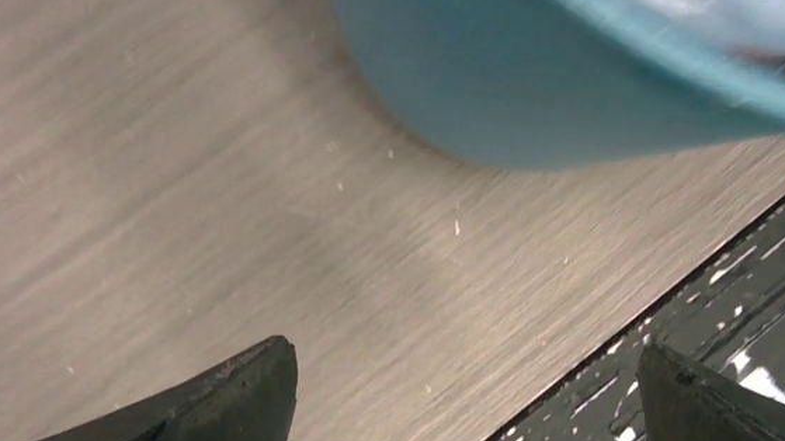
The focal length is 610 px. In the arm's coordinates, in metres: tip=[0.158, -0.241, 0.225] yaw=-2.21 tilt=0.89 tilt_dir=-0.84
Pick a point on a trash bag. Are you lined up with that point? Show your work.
Trash bag: at (780, 0)
Where the gripper would land if lowered straight down: (386, 309)
Offset right in the picture ~ 0.060 m
Offset up in the picture ~ 0.077 m
Picture right, in the arm's axes = (cos(yaw), sin(yaw)) = (cos(-2.21), sin(-2.21)) = (-0.597, -0.803)
Picture up, in the arm's axes = (-sin(yaw), cos(yaw)) = (0.803, -0.597)
Move = offset right * picture right + offset up * picture up = 0.060 * (-0.597, -0.803) + 0.077 * (0.803, -0.597) = (0.026, -0.094) m
Goal = tip + move = (0.158, -0.241) + (0.026, -0.094) = (0.184, -0.335) m
Distance to move = sqrt(0.026**2 + (-0.094)**2) = 0.098 m
Lined up (within 0.02 m)? 0.098 >= 0.02, so no
